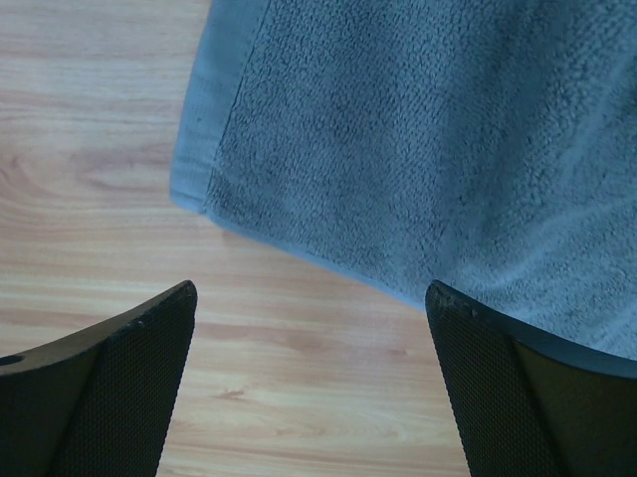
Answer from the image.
Out of point (x=29, y=214) and point (x=497, y=91), closest to the camera is point (x=497, y=91).
The depth of point (x=338, y=256) exceeds that of point (x=214, y=16) by 52 millimeters.
A straight line from point (x=338, y=256) to point (x=181, y=448) would be 231 millimeters long.
Of point (x=611, y=450) and point (x=113, y=133), the one sitting further away is point (x=113, y=133).
